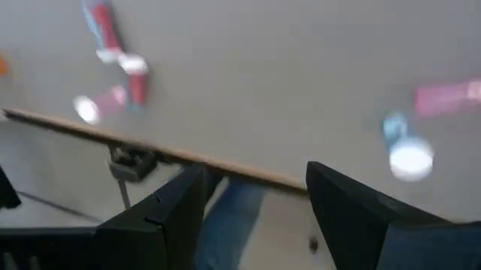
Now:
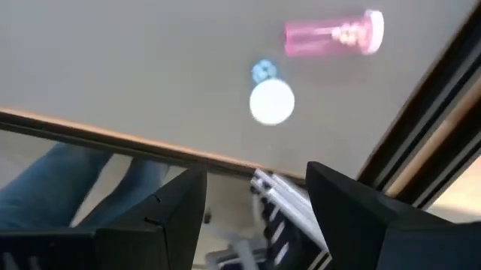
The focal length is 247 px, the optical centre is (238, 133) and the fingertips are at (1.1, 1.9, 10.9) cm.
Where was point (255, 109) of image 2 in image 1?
[396, 168]
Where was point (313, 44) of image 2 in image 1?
[445, 104]
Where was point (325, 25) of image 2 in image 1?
[458, 87]
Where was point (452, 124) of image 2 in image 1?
out of view
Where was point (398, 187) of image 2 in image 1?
out of view
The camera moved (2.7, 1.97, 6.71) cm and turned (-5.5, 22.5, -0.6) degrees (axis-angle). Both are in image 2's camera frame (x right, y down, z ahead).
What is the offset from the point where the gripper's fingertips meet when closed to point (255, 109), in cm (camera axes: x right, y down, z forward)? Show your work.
Match in image 1: (396, 168)
Lens distortion: small
With the camera's turn undone = (396, 168) rotated by (5.5, -22.5, 0.6) degrees = (281, 141)
Parallax in y = 141 - 109 = 32 px
Pixels from centre = 141 - 133 = 8 px
Depth = (focal length · move down - pixels from centre · move ahead) / parallax = (247 · 1.97 - 8 · 6.71) / 32 = (486.59 - 53.68) / 32 = 432.91 / 32 = 13.5 cm
Right of the camera = (x - centre x) · depth / focal length = (255 - 238) · 13.5 / 247 = 0.9 cm
Down from the camera = (y - centre y) · depth / focal length = (109 - 133) · 13.5 / 247 = -1.3 cm
Offset = (right, down, depth) - fingertips = (0.9, -1.3, 13.5) - (1.1, 1.9, 10.9) = (-0.2, -3.2, 2.6) cm
Between the fingers? no
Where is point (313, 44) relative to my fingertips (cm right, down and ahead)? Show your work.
Match in image 1: (445, 104)
Lens distortion: small
With the camera's turn undone = (445, 104) rotated by (5.5, -22.5, 0.6) degrees = (318, 89)
Parallax in y = 89 - 44 = 45 px
Pixels from centre = 89 - 133 = -44 px
Depth = (focal length · move down - pixels from centre · move ahead) / parallax = (247 · 1.97 - (-44) · 6.71) / 45 = (486.59 - (-295.24)) / 45 = 781.83 / 45 = 17.4 cm
Right of the camera = (x - centre x) · depth / focal length = (313 - 238) · 17.4 / 247 = 5.3 cm
Down from the camera = (y - centre y) · depth / focal length = (44 - 133) · 17.4 / 247 = -6.3 cm
Offset = (right, down, depth) - fingertips = (5.3, -6.3, 17.4) - (1.1, 1.9, 10.9) = (4.2, -8.2, 6.5) cm
Between the fingers? no
